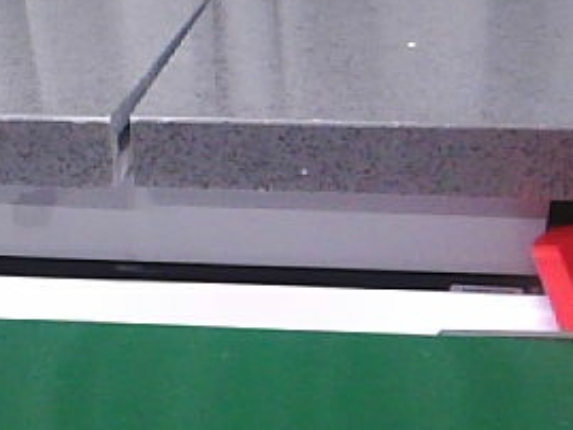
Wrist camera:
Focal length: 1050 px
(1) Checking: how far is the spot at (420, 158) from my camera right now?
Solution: approximately 52.9 cm
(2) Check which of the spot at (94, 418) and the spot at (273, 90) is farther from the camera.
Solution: the spot at (273, 90)
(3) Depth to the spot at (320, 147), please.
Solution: approximately 53.0 cm
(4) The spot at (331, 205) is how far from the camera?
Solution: approximately 55.5 cm
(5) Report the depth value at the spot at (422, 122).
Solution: approximately 52.8 cm
